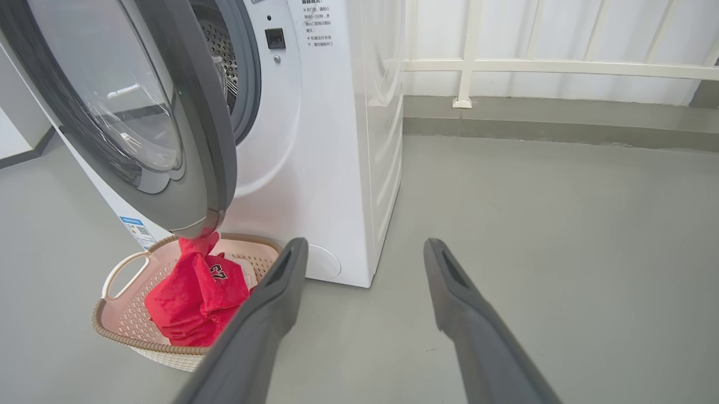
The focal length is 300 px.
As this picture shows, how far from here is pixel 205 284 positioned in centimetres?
43.0

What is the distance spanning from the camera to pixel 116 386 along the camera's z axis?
1.483 feet

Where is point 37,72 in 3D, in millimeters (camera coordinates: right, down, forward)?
(-462, -186, 383)

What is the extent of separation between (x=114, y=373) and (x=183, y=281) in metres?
0.235

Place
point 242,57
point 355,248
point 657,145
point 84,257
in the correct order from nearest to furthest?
point 242,57, point 355,248, point 84,257, point 657,145

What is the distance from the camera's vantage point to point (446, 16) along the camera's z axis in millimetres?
949

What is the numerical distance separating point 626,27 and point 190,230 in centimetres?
130.3

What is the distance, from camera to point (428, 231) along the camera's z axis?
0.680 meters

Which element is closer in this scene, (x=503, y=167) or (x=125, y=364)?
(x=125, y=364)

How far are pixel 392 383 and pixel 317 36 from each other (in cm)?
46.4

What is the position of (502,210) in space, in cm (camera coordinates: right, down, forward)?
(35.5, 2.2, 72.2)

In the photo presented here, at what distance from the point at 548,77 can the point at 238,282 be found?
4.024 ft

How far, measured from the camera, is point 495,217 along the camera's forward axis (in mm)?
702

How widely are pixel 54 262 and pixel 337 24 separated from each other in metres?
0.932

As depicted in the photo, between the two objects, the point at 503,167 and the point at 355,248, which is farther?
the point at 503,167

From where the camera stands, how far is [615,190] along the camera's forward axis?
0.740m

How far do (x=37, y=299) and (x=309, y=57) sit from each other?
829 mm

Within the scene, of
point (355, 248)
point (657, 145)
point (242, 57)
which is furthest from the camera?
point (657, 145)

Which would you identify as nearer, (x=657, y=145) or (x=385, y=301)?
(x=385, y=301)

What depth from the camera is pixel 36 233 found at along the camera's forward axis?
818 mm

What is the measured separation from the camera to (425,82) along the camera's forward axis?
1.107m

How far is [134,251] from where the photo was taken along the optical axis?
2.374 ft

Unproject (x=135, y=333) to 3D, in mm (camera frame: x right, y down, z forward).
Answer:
(-376, 222, 477)
